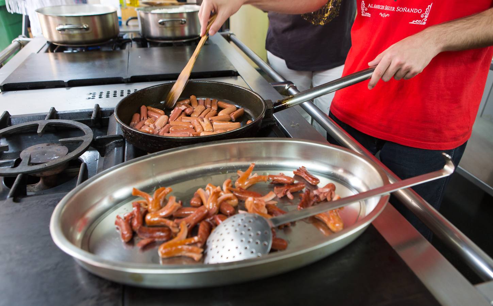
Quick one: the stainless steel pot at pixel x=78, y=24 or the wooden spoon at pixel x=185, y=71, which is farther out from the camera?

the stainless steel pot

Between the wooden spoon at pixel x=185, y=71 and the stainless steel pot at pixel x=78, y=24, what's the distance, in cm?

approximately 71.5 cm

